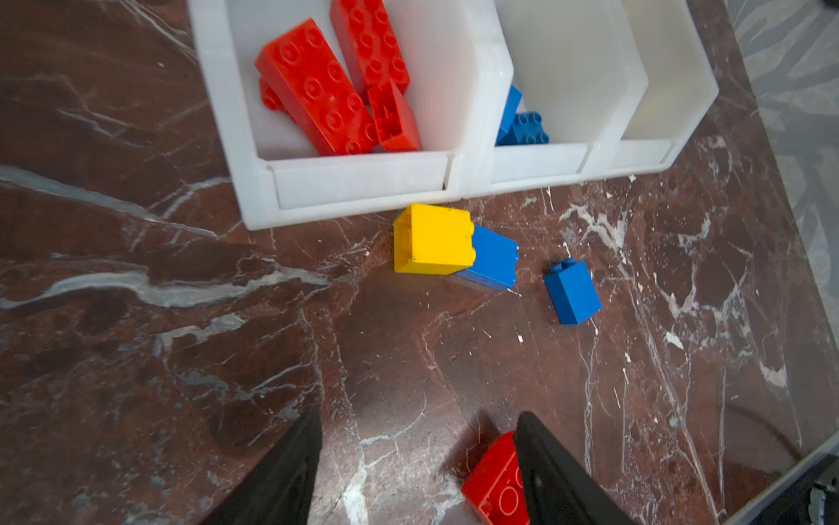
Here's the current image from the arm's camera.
- If the camera image were flipped horizontally, on which side of the lone blue brick at column 571, row 293 would the yellow brick at column 431, row 245 appear, left or right?
- Right.
- From the wrist camera's view, if the gripper slides left, is it moving toward or away from the lone blue brick at column 571, row 293?
- Away from.
